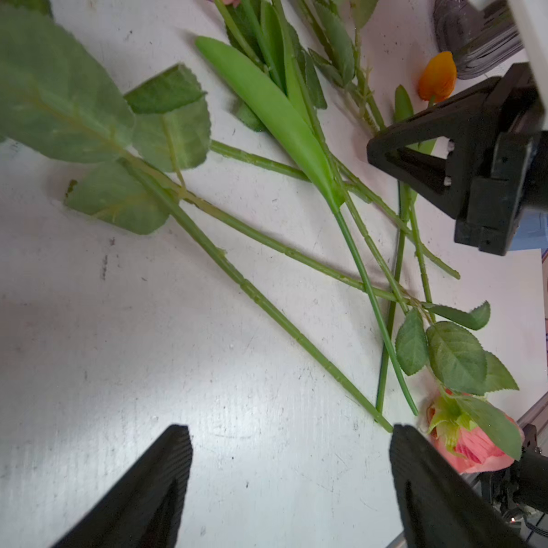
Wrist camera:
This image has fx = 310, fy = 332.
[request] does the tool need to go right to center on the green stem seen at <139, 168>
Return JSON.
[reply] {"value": false}
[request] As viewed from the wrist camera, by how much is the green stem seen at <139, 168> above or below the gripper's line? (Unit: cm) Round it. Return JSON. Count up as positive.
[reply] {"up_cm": 7}
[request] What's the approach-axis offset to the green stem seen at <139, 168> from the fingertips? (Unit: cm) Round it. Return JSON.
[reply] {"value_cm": 7}
